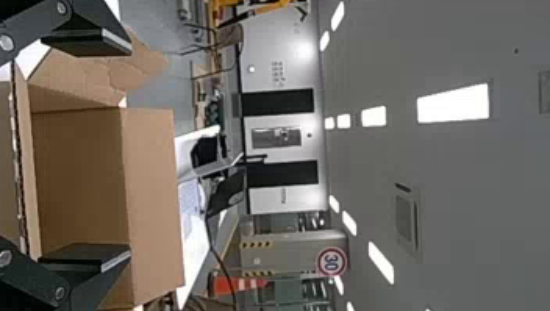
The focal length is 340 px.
The distance between the lens and the spot at column 488, row 232 is 2.66m.
Comparing how far the spot at column 421, row 236 and the spot at column 457, row 41 are from the camera, the farther is the spot at column 421, row 236.
Checking the spot at column 405, row 32 against the spot at column 133, row 121, the one with less depth is the spot at column 133, row 121.
Checking the spot at column 94, row 235 against the spot at column 508, row 77, the farther from the camera turns out to be the spot at column 508, row 77.
From the spot at column 421, row 236 to the spot at column 405, row 32 it is 2.42m.
